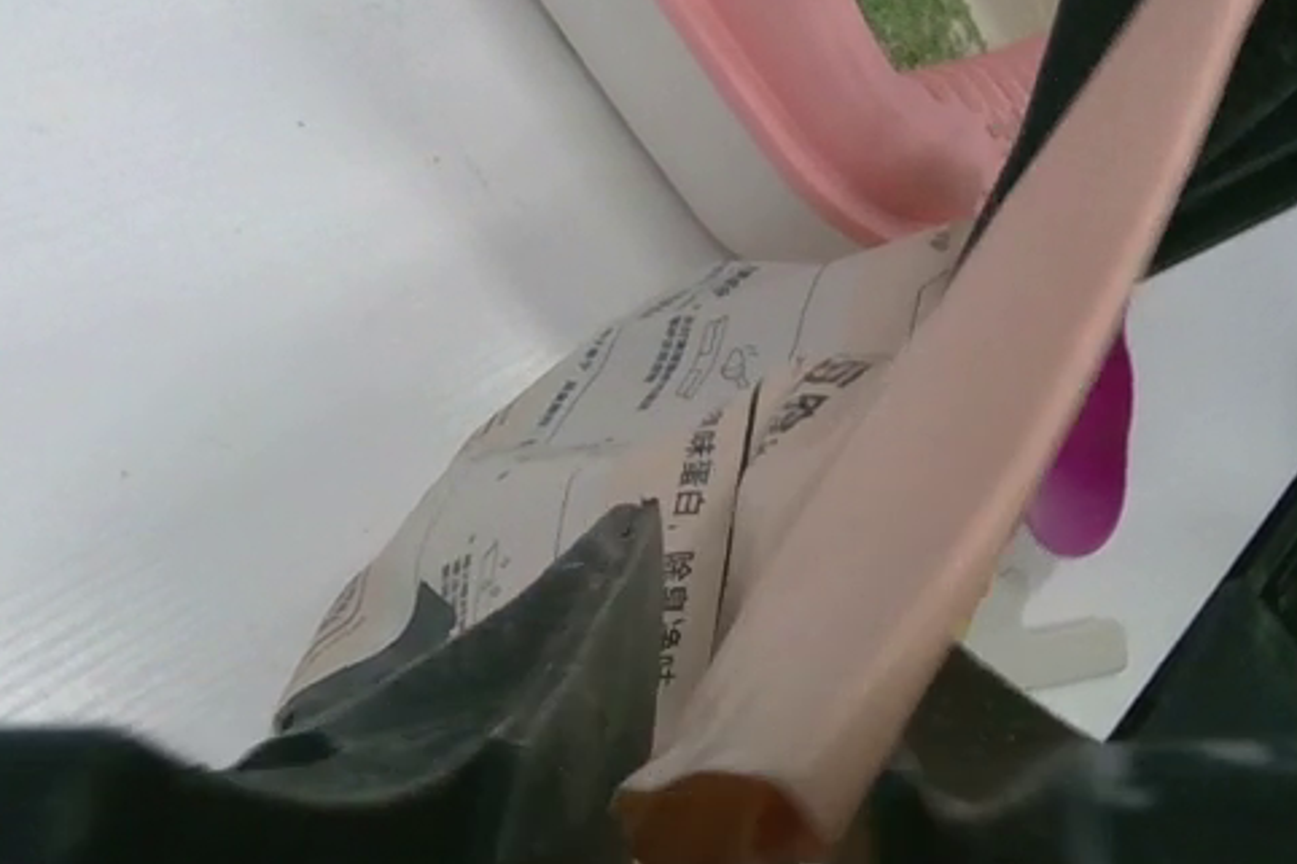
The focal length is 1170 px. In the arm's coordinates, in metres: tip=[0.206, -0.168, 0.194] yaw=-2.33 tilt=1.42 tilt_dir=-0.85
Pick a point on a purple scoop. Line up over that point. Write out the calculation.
Purple scoop: pixel (1085, 483)
Where the gripper would land: (377, 775)
Gap right in the picture ≈ 0.215 m
Gap up in the picture ≈ 0.115 m
Picture right, in the arm's axes = (cos(yaw), sin(yaw)) = (cos(-2.33), sin(-2.33)) = (-0.688, -0.725)
Picture up, in the arm's axes = (-sin(yaw), cos(yaw)) = (0.725, -0.688)
Move = gap right * picture right + gap up * picture up = 0.215 * (-0.688, -0.725) + 0.115 * (0.725, -0.688) = (-0.065, -0.235) m
New position = tip + move = (0.206, -0.168) + (-0.065, -0.235) = (0.141, -0.403) m
Distance to move = sqrt((-0.065)^2 + (-0.235)^2) = 0.244 m
Lined up already (within 0.02 m)? 0.244 >= 0.02, so no
